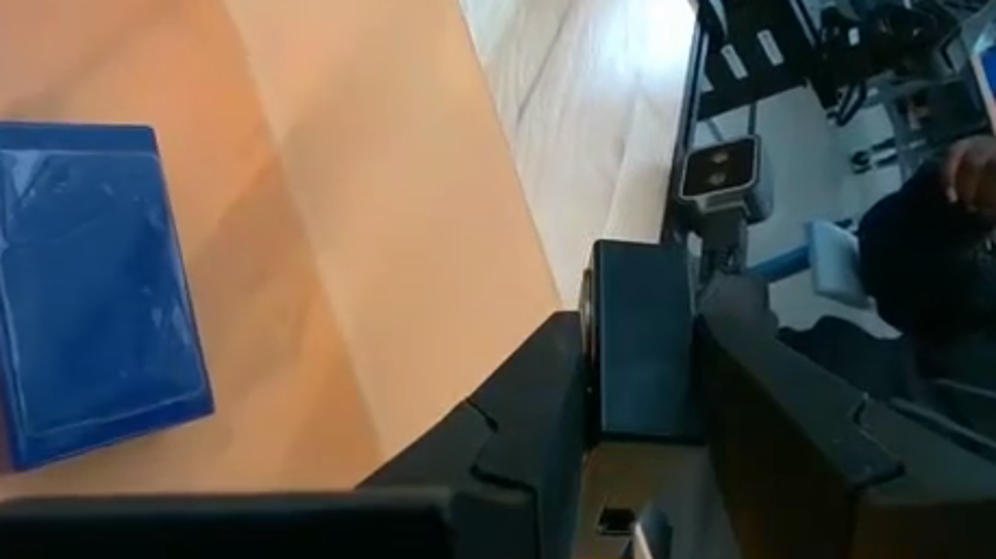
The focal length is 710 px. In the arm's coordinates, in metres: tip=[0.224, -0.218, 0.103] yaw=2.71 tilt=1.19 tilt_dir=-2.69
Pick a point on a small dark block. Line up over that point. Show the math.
Small dark block: pixel (644, 336)
Going straight down, the gripper lands at: (221, 405)
Gap right in the picture ≈ -0.009 m, ignoring height (the point only appears right of the landing spot because of the viewpoint)
Gap up in the picture ≈ -0.003 m
Picture right, in the arm's axes = (cos(yaw), sin(yaw)) = (cos(2.71), sin(2.71)) = (-0.908, 0.418)
Picture up, in the arm's axes = (-sin(yaw), cos(yaw)) = (-0.418, -0.908)
Move = gap right × picture right + gap up × picture up = -0.009 × (-0.908, 0.418) + (-0.003) × (-0.418, -0.908) = (0.009, -0.001) m
New position = tip + move = (0.224, -0.218) + (0.009, -0.001) = (0.233, -0.219) m
Length of the move = √(0.009² + (-0.001)²) = 0.009 m
Already lined up (within 0.02 m)? 0.009 < 0.02, so yes
